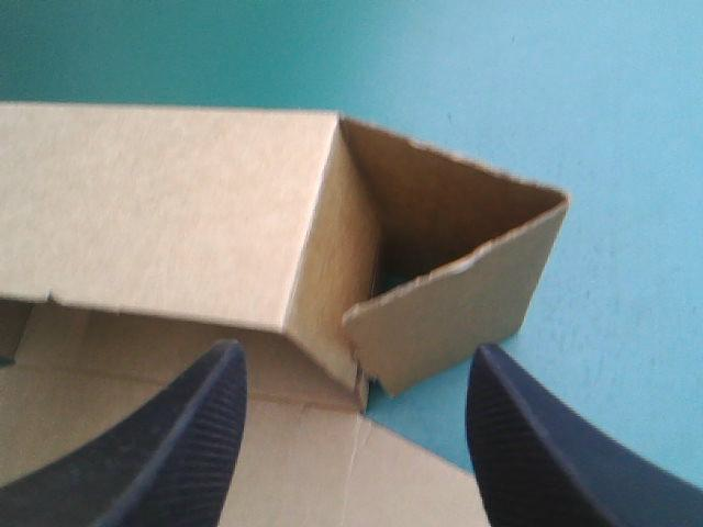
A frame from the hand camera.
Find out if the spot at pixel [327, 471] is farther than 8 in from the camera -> yes
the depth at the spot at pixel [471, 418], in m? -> I'd say 0.116 m.
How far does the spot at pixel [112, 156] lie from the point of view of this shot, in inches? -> It's about 10.0 in away.
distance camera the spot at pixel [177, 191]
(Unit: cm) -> Roughly 24.0 cm.
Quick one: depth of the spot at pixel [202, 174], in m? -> About 0.241 m from the camera.
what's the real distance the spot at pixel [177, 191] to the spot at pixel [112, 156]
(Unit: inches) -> Straight line: 1.6 in.
